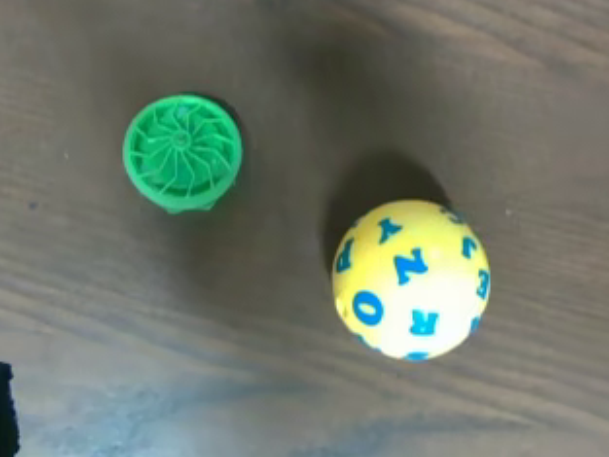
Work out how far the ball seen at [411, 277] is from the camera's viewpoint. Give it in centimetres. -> The ball seen at [411, 277] lies at roughly 23.9 cm from the camera.
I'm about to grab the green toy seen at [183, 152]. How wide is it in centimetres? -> Measured across, the green toy seen at [183, 152] comes to 5.2 cm.
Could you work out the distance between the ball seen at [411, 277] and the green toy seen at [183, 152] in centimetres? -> A straight line from the ball seen at [411, 277] to the green toy seen at [183, 152] would be 11.2 cm long.
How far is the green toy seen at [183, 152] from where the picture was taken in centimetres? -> Looking through the camera, the green toy seen at [183, 152] is about 27.8 cm away.
